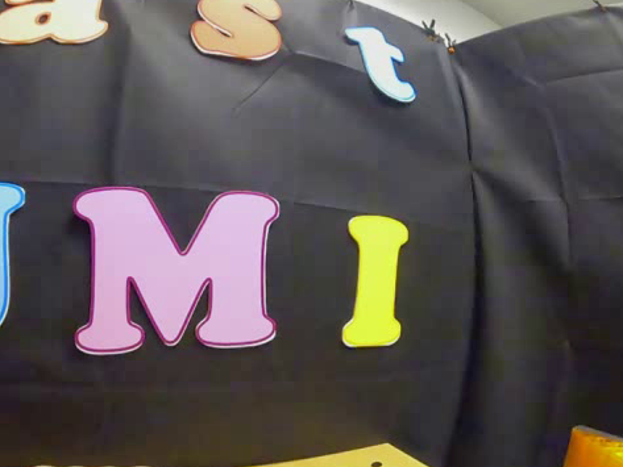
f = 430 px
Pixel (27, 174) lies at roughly 59.4 cm from the camera.
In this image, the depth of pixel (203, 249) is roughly 72.8 cm.
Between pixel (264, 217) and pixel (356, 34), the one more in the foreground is pixel (264, 217).
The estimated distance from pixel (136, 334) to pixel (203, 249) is 20.5 cm.
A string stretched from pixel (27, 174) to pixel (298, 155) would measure 52.0 cm.
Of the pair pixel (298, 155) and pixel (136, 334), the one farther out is pixel (298, 155).
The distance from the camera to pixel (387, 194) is 98.3 cm.
